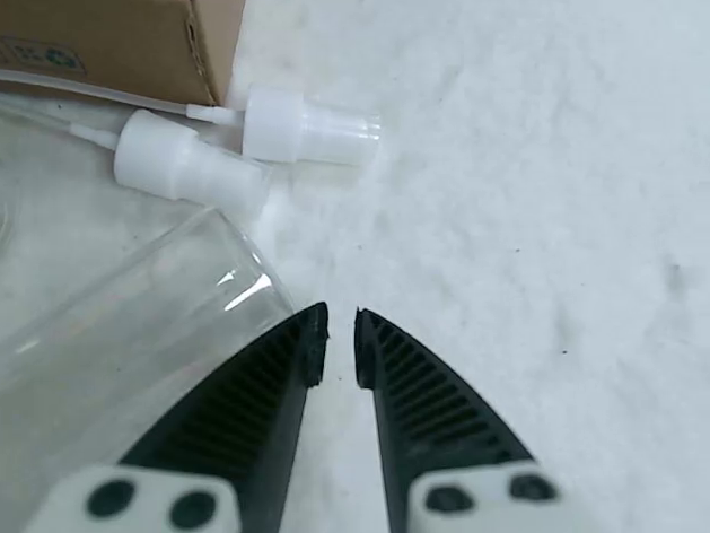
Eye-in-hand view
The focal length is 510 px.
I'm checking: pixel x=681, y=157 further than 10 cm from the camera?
Yep.

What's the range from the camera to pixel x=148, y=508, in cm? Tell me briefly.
In this image, the depth of pixel x=148, y=508 is roughly 7.2 cm.

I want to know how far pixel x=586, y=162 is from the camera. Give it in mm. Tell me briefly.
In this image, the depth of pixel x=586, y=162 is roughly 183 mm.

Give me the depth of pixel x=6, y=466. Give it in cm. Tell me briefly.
From where the picture was taken, pixel x=6, y=466 is about 13.8 cm away.

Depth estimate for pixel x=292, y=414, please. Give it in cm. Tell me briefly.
Along the camera's viewing axis, pixel x=292, y=414 is 11.2 cm out.

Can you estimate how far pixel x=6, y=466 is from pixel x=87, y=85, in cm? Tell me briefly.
Pixel x=87, y=85 and pixel x=6, y=466 sit about 11.1 cm from each other.

